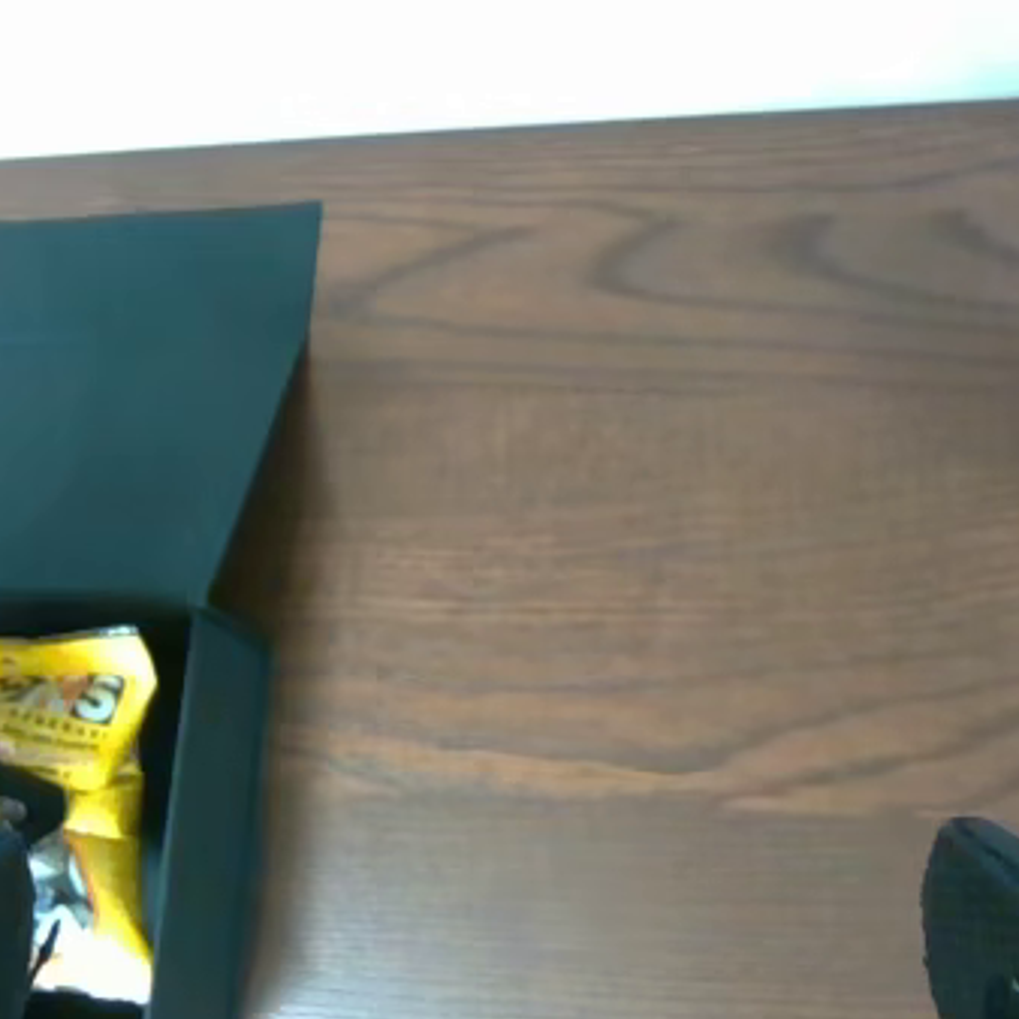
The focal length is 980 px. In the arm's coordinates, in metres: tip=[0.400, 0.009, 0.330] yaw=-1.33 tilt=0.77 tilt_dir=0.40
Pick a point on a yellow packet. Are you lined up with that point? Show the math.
Yellow packet: pixel (40, 703)
Where the gripper would land, going straight down: (593, 876)
Gap right in the image ≈ -0.211 m
Gap up in the image ≈ 0.064 m
Image right, in the arm's axes = (cos(yaw), sin(yaw)) = (cos(-1.33), sin(-1.33)) = (0.238, -0.971)
Image up, in the arm's axes = (-sin(yaw), cos(yaw)) = (0.971, 0.238)
Move = gap right * image right + gap up * image up = -0.211 * (0.238, -0.971) + 0.064 * (0.971, 0.238) = (0.012, 0.220) m
Target = tip + move = (0.400, 0.009) + (0.012, 0.220) = (0.412, 0.229) m
Distance to move = sqrt(0.012^2 + 0.220^2) = 0.220 m
Lined up (within 0.02 m)? 0.220 >= 0.02, so no
